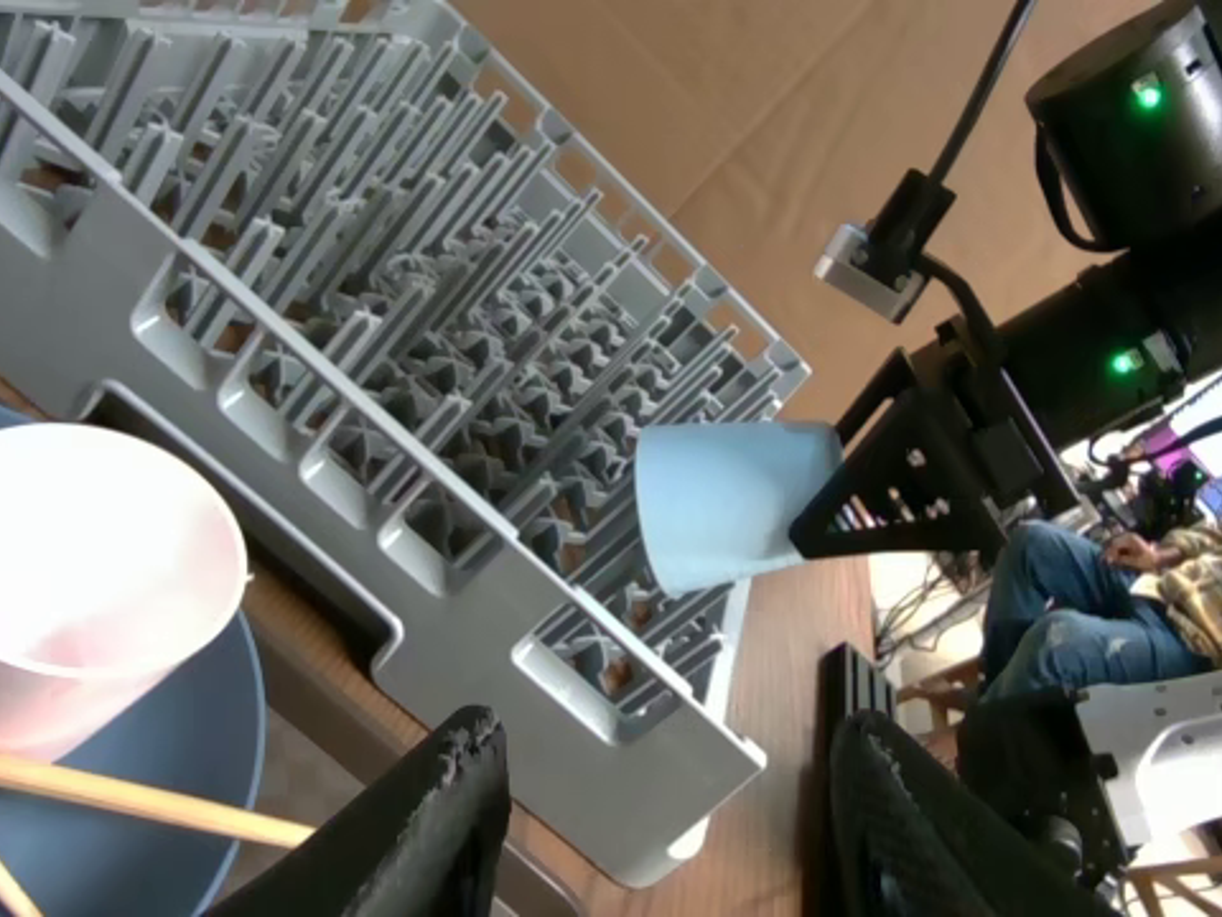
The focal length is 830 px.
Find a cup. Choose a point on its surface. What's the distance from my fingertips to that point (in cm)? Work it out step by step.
Where the fingertips would meet: pixel (659, 751), depth ≈ 9.5 cm
Cup: pixel (70, 561), depth ≈ 23.0 cm
Forward = object depth - fingertip depth = 23.0 - 9.5 = 13.5 cm
Right of the fingertips ≈ -16.7 cm
Down from the fingertips ≈ -0.5 cm
Total distance = √(forward² + right² + down²) = √(13.5² + (-16.7)² + (-0.5)²) = 21.5 cm
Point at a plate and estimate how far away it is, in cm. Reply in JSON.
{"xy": [98, 862], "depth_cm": 23.3}
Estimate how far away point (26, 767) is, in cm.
20.8
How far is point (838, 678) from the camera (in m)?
0.633
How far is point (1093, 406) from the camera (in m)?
0.303
